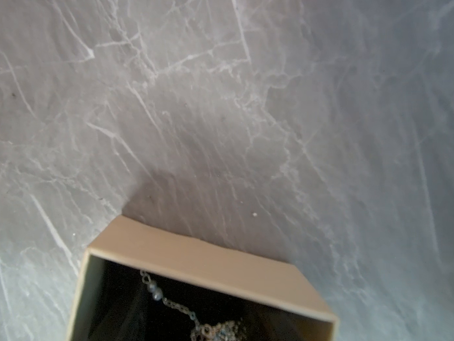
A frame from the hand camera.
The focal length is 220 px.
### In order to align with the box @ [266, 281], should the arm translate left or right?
Right.

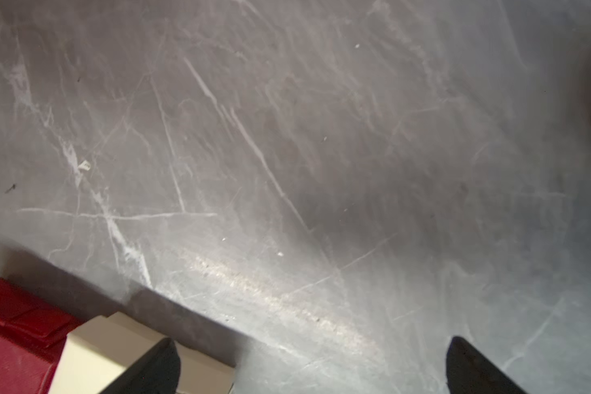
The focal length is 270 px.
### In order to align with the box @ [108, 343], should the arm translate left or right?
Left.

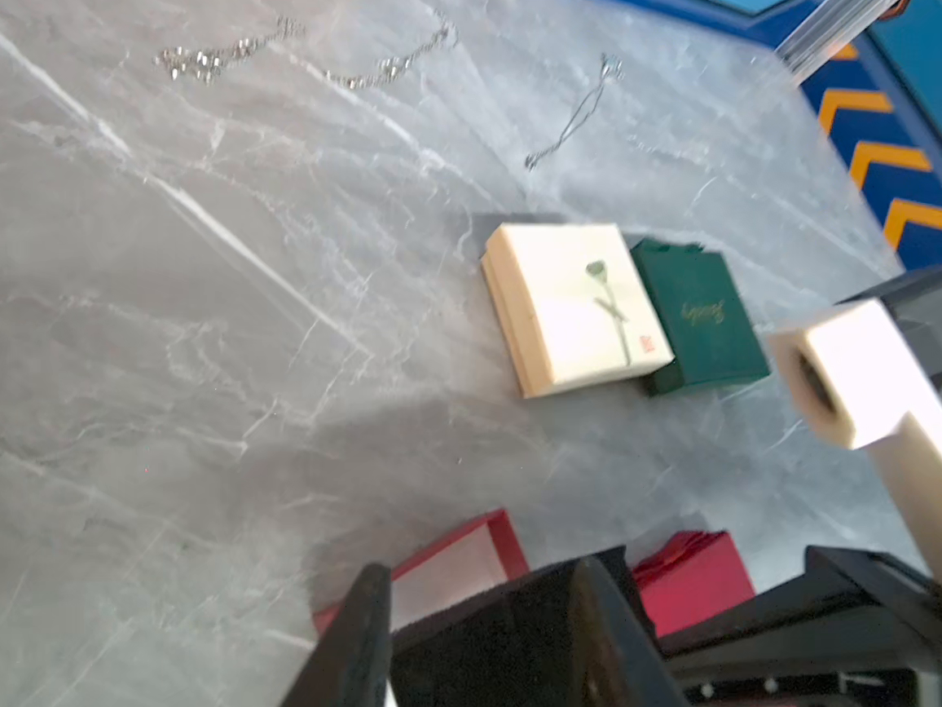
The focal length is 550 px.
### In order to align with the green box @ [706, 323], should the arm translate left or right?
Right.

